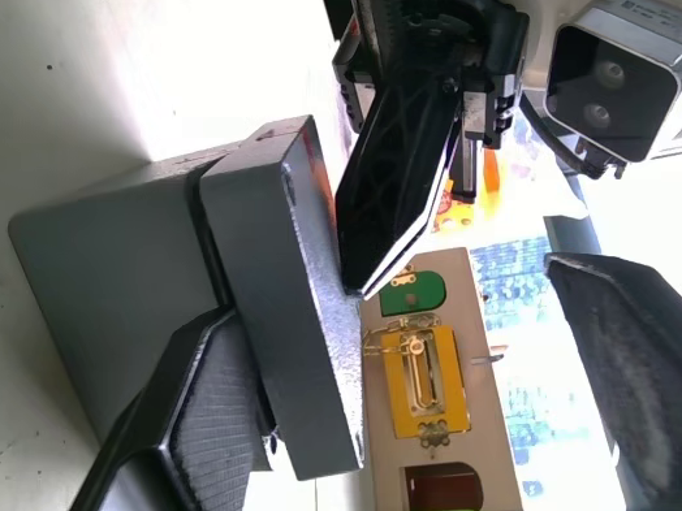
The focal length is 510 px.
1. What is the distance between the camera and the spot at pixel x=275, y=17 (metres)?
0.367 metres
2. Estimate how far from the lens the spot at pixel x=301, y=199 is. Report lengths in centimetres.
10.1 centimetres
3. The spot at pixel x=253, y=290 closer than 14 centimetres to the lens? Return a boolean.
true
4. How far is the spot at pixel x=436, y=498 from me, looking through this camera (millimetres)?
408 millimetres
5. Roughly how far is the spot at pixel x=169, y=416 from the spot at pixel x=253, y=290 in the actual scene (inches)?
1.5 inches
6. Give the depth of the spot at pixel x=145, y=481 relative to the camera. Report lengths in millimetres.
60 millimetres
